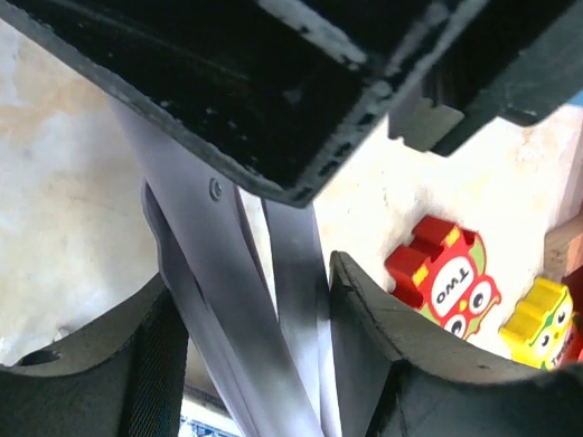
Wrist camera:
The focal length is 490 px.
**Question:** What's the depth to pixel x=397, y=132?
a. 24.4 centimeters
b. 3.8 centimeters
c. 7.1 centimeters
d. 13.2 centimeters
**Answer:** c

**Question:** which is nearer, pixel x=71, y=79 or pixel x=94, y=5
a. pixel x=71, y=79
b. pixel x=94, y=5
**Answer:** b

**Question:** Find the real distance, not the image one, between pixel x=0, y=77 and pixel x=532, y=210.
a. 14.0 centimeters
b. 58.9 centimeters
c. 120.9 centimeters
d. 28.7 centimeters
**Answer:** d

